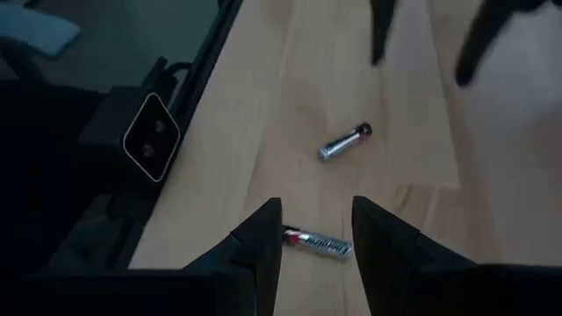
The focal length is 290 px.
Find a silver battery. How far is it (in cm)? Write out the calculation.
Pixel: (362, 132)
Endpoints: (318, 157), (370, 127)
Size in pixels = sqrt((370 - 318)**2 + (157 - 127)**2) = 60 px
Real size ~ 4.4 cm
Depth = focal length * real size / size in pixels = 290 * 4.4 / 60 = 21.3 cm
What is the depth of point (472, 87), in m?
0.23
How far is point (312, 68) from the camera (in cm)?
24.4
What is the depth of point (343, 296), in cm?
15.1
